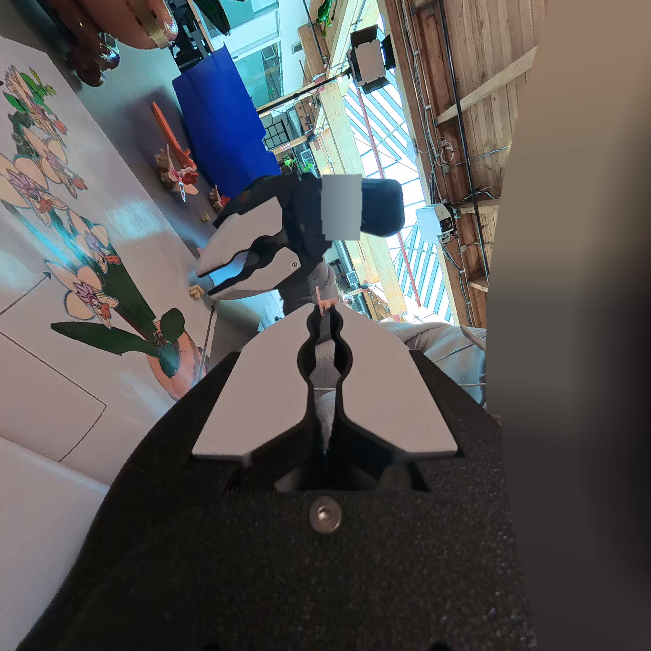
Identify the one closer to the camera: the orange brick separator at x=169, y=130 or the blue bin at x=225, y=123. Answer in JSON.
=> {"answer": "orange brick separator"}
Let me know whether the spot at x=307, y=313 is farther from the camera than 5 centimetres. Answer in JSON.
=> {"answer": true}
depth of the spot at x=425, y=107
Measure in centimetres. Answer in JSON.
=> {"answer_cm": 371.4}
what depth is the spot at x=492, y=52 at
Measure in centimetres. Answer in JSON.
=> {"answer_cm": 289.0}
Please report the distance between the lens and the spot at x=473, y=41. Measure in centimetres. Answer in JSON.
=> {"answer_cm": 304.7}
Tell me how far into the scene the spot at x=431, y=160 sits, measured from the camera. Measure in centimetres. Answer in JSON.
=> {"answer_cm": 403.0}
